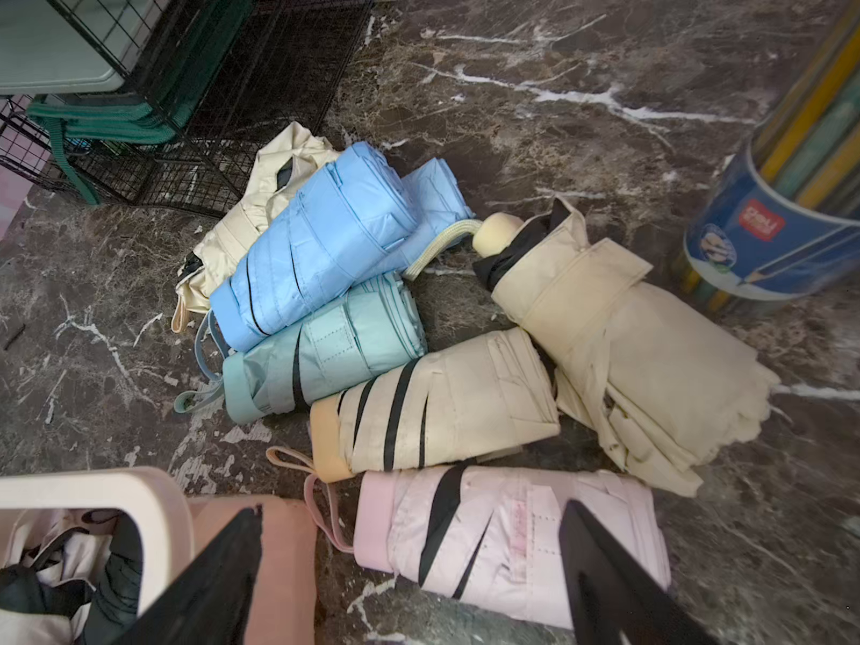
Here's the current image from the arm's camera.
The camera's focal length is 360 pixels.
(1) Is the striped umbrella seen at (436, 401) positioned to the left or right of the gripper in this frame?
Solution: Right
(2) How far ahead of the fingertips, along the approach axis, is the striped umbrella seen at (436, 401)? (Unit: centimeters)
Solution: 10.8 cm
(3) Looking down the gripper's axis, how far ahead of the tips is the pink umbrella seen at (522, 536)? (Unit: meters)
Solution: 0.054 m
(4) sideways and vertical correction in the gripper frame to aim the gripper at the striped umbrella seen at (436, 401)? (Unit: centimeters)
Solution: Right 2.1 cm and down 4.4 cm
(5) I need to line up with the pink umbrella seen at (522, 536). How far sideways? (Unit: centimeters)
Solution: Right 5.9 cm
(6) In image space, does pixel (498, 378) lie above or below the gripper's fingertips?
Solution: Above
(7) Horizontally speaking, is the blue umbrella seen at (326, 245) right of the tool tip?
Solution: No
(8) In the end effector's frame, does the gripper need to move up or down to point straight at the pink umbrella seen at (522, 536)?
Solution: Down
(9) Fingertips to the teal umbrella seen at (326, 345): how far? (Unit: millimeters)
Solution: 166 mm
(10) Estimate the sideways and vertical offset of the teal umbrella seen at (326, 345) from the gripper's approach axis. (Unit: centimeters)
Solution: Left 5.1 cm and down 3.5 cm
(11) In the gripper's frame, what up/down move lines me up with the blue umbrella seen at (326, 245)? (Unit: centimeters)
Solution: Up 2.6 cm
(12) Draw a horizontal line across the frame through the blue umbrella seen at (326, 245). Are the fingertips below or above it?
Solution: Below
